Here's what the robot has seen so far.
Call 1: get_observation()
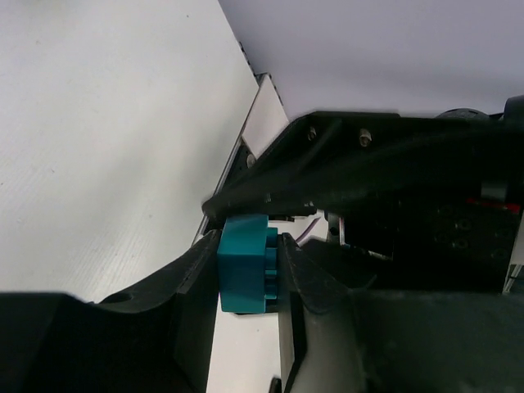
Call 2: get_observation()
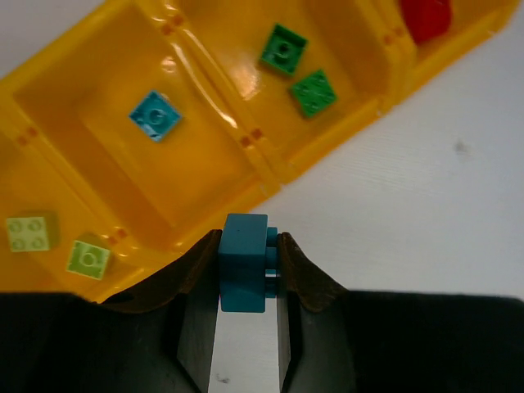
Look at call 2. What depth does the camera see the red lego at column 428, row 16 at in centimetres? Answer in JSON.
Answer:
{"value_cm": 27}
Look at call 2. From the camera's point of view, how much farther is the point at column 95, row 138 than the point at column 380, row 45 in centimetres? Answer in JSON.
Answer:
{"value_cm": 6}
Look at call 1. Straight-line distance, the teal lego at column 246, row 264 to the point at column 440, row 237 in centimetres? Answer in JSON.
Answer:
{"value_cm": 9}
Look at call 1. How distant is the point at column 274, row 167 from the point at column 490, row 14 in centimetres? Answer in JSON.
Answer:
{"value_cm": 56}
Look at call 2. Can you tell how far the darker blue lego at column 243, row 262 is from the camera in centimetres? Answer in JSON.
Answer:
{"value_cm": 13}
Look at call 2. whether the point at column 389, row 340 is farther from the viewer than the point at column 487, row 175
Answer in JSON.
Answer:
{"value": false}
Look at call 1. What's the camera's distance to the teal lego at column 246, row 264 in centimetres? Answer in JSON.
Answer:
{"value_cm": 12}
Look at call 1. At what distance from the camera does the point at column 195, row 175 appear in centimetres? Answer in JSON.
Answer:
{"value_cm": 48}
